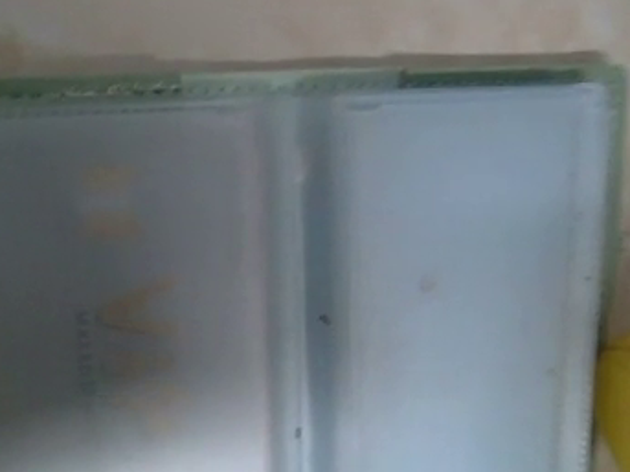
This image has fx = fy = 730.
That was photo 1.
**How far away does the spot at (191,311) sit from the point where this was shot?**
0.117 m

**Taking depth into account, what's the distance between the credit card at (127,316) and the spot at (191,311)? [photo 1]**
0.011 m

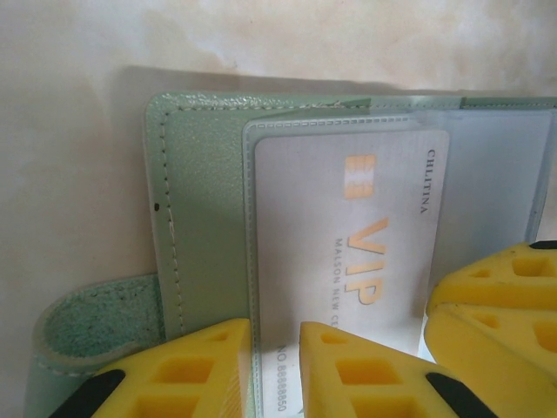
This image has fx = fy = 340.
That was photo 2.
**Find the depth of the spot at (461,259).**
0.123 m

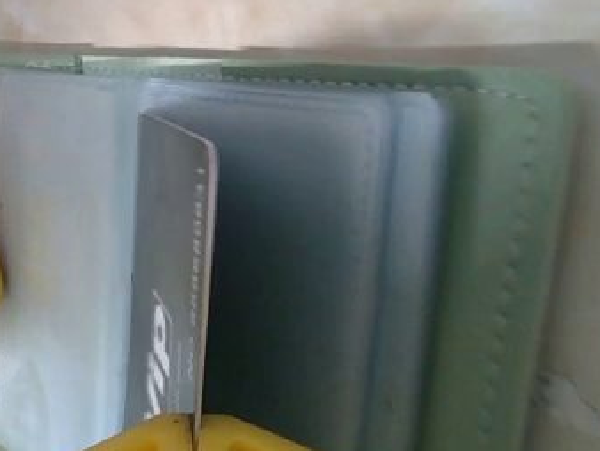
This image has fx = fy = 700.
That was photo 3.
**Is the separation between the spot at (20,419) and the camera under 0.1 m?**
no

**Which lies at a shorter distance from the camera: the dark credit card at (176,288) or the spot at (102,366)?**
the dark credit card at (176,288)

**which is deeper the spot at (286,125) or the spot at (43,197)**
the spot at (43,197)

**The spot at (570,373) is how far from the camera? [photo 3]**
0.091 m

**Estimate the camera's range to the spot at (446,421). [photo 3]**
0.099 m

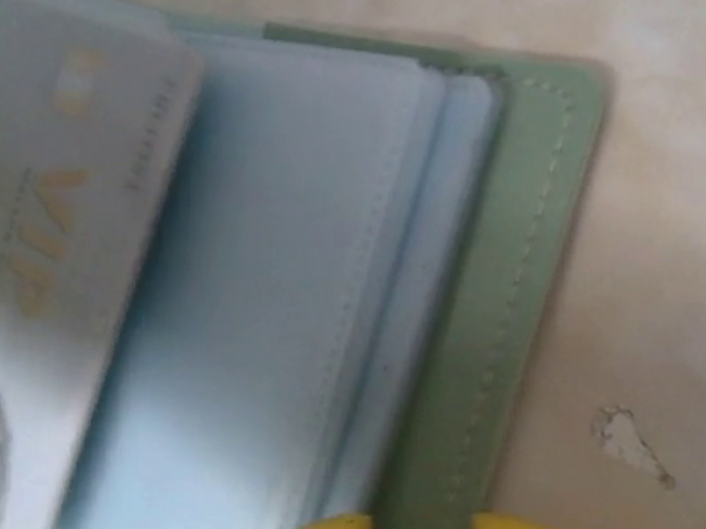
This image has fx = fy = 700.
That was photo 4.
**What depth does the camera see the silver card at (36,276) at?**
0.123 m

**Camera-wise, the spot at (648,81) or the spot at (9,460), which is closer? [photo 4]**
the spot at (648,81)

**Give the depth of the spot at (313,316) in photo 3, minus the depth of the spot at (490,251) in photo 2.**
-0.026 m

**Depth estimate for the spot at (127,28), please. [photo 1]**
0.113 m

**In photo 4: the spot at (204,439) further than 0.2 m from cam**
no

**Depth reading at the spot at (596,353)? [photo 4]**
0.089 m

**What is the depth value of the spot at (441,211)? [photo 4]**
0.094 m

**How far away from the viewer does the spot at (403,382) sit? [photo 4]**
0.095 m

